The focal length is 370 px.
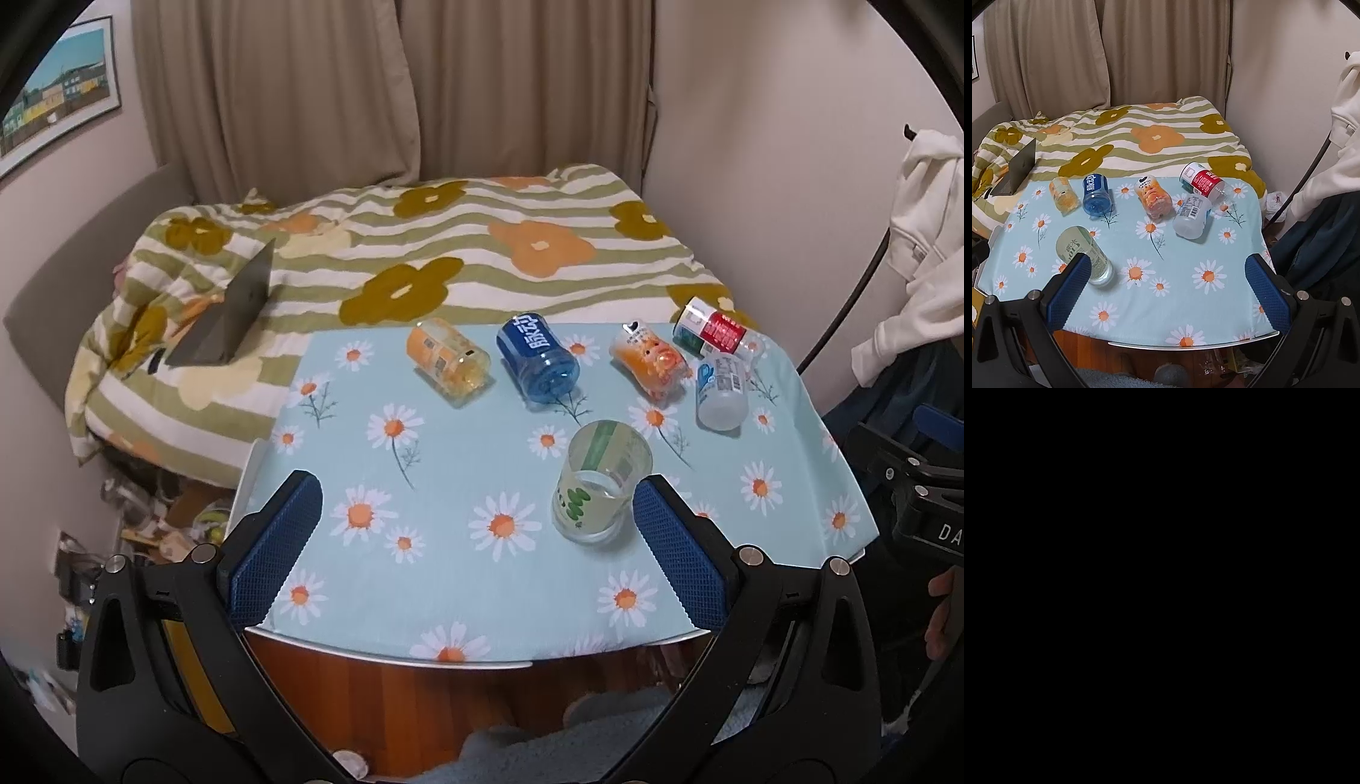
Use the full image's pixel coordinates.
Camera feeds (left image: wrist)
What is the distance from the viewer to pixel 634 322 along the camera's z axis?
1.328ft

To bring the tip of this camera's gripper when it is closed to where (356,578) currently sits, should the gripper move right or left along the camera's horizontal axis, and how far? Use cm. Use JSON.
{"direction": "left", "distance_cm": 10.8}

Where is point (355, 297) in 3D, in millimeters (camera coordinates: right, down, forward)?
(-307, -177, 867)

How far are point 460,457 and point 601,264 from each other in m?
0.731

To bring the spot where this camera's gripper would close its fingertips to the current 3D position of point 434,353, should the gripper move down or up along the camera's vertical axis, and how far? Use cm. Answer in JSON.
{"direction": "up", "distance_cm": 5.1}

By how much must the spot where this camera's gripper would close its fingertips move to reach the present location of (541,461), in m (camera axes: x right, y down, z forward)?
(0.061, 0.056, 0.225)

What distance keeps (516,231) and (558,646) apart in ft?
3.237

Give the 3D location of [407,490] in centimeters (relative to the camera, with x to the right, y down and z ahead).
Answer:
(-7.0, 11.6, 33.7)

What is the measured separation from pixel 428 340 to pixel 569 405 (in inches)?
6.67

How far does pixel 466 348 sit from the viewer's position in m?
0.383

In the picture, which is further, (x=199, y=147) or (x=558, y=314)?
(x=199, y=147)

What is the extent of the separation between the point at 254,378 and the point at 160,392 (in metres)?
0.302

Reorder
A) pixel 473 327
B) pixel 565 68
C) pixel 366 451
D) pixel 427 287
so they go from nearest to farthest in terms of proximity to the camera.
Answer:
pixel 366 451, pixel 473 327, pixel 427 287, pixel 565 68

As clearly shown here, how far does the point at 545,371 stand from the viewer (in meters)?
0.366

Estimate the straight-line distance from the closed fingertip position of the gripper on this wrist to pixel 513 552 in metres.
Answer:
0.208

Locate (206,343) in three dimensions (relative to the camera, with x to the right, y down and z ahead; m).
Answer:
(-0.689, -0.065, 0.754)

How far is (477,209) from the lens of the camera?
1.054 metres

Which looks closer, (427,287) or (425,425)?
(425,425)

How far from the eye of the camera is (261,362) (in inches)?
28.41

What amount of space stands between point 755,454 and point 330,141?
1648mm

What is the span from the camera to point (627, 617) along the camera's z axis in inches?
9.53

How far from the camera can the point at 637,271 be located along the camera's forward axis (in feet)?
2.830

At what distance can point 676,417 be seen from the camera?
1.249ft

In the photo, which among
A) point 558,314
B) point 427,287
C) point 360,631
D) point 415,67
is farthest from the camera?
point 415,67

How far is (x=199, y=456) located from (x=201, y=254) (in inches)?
25.84

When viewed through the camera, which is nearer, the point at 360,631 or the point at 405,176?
the point at 360,631

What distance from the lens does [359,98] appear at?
109.8 cm
